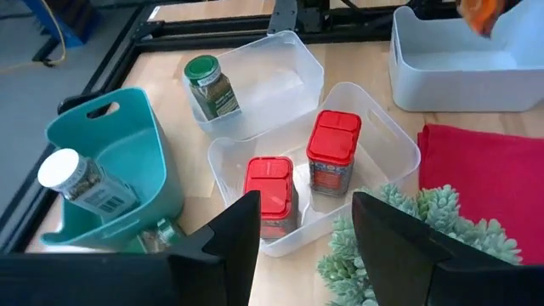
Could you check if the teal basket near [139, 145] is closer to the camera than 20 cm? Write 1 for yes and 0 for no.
0
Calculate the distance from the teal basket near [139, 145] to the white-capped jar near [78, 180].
about 15 cm
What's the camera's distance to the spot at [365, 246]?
about 9 cm
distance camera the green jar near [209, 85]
about 35 cm
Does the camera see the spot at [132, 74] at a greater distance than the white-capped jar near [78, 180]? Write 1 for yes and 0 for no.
1
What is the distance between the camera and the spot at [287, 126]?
about 41 cm
